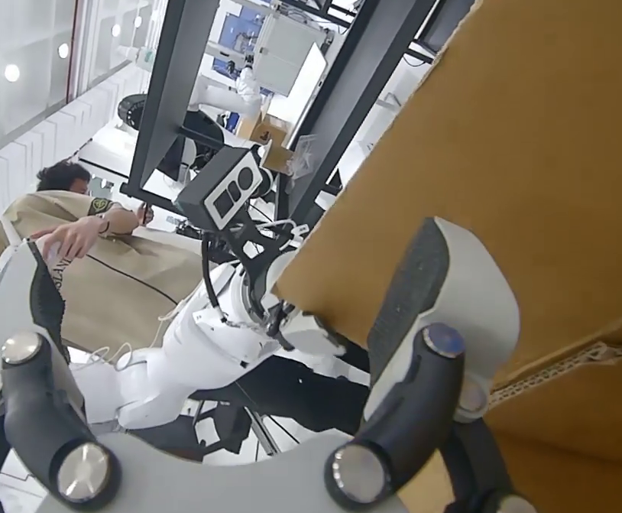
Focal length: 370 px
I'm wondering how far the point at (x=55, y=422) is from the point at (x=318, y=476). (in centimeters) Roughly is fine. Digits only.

5

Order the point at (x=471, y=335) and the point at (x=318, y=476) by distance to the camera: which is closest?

point at (x=318, y=476)

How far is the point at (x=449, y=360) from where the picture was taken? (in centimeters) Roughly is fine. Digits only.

8

